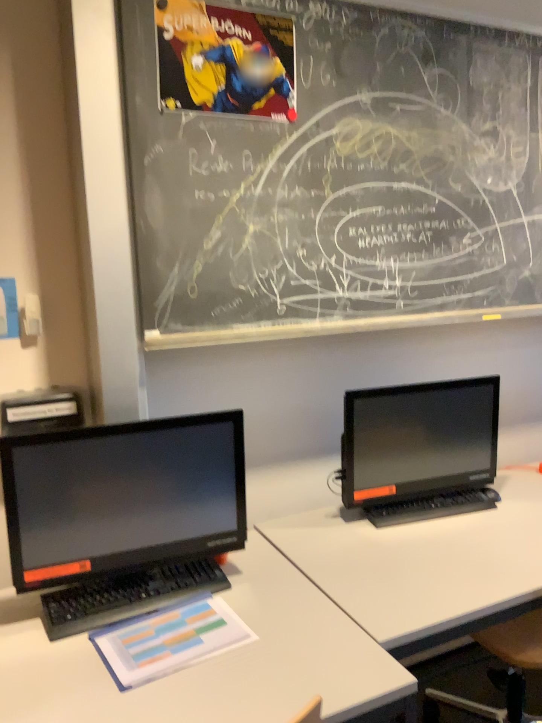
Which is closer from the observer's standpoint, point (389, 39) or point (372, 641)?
point (372, 641)

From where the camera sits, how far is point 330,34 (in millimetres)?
1853

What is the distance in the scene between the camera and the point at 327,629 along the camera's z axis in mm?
1402

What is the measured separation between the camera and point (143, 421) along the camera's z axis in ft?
5.45

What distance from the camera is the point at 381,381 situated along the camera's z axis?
2385 millimetres

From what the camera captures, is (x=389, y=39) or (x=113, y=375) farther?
(x=389, y=39)

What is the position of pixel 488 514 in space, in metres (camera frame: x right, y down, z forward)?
(0.72, 0.53, 2.01)

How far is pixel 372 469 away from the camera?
197cm

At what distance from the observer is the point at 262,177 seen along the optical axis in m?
1.82

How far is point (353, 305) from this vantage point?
2.00 meters

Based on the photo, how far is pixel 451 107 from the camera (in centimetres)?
208

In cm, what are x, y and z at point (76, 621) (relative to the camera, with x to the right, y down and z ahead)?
(-46, 64, 144)

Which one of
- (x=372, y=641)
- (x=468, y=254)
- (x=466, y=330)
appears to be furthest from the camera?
(x=466, y=330)

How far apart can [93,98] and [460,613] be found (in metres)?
1.59

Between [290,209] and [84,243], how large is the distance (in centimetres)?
62

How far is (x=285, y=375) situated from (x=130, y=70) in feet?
3.64

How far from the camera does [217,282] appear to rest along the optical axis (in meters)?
1.79

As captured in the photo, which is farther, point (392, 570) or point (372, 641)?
point (392, 570)

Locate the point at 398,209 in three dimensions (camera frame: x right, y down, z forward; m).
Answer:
(0.43, -0.48, 2.03)

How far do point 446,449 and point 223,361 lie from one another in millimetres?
817

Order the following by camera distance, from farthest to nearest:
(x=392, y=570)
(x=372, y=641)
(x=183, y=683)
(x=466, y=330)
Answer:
(x=466, y=330), (x=392, y=570), (x=372, y=641), (x=183, y=683)

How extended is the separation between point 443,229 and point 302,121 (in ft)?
2.09

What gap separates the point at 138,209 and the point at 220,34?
548mm
